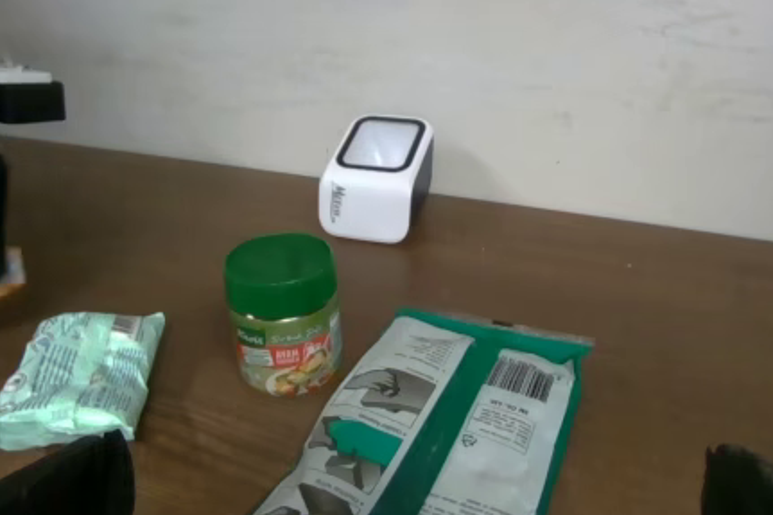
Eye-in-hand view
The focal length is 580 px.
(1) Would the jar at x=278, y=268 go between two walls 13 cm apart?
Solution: yes
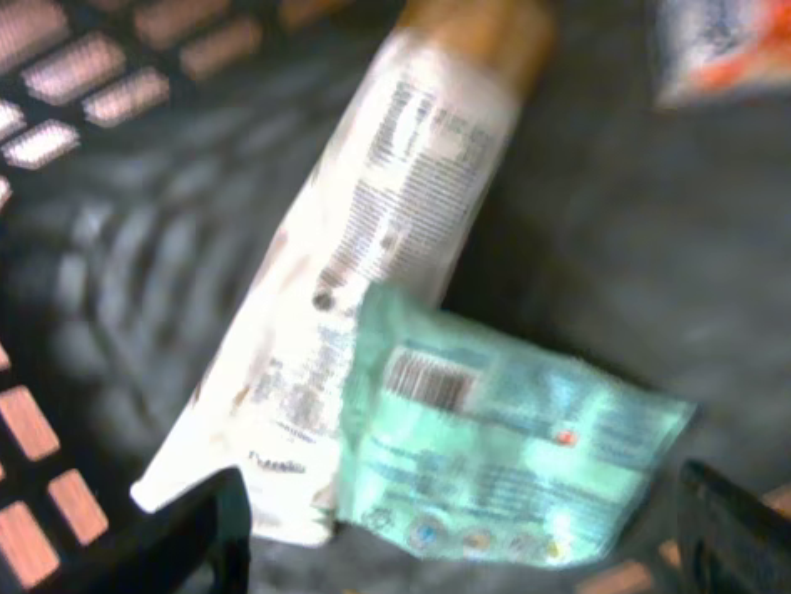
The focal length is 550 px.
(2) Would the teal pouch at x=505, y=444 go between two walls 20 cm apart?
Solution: yes
